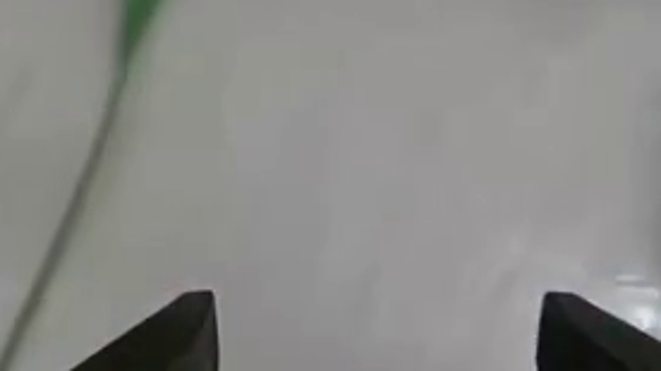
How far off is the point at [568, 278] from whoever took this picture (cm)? 30.7 cm
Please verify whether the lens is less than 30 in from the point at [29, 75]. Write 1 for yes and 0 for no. 1
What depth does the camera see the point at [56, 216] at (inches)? 13.1 in
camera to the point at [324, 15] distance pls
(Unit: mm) 345 mm
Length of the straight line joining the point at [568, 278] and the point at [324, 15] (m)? 0.152 m
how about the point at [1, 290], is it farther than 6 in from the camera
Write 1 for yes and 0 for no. 1
